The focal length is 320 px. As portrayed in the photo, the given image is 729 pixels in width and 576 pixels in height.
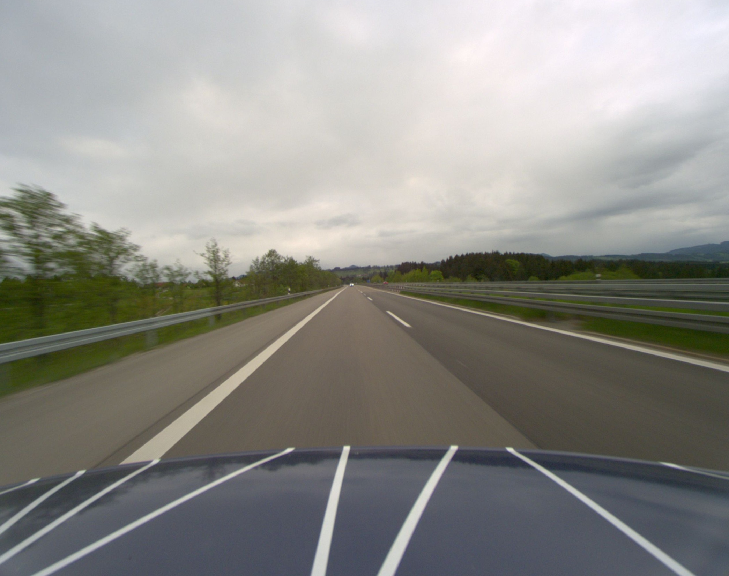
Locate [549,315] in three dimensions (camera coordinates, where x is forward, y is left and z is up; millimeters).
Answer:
(11012, -6143, -911)

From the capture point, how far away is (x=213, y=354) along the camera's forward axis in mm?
7849

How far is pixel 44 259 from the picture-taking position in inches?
471

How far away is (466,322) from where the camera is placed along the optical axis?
12.8 m

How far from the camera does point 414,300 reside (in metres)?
26.9

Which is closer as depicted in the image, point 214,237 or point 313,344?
point 313,344

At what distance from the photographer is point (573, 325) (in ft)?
37.5

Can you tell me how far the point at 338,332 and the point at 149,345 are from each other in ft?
18.3

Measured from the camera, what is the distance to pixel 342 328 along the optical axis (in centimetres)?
1172

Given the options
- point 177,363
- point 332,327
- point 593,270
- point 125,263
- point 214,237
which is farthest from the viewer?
point 593,270

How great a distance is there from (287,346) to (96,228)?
1880cm

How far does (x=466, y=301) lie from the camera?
1877 cm

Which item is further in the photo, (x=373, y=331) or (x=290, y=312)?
(x=290, y=312)

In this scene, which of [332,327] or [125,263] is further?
[125,263]

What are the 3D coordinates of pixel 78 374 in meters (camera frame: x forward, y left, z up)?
(6.36, 6.03, -1.82)

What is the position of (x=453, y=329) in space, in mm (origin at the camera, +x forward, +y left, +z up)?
(11215, -3037, -1429)

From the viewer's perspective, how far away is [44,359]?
17.6 feet

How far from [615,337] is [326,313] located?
12.6 meters

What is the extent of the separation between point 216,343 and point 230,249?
74.2ft

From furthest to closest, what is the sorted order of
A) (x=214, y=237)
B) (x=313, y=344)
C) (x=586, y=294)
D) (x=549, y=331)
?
(x=214, y=237) > (x=586, y=294) > (x=549, y=331) > (x=313, y=344)

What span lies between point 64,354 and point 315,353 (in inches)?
193

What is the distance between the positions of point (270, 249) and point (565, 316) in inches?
2591

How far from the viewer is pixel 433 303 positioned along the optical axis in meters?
23.4
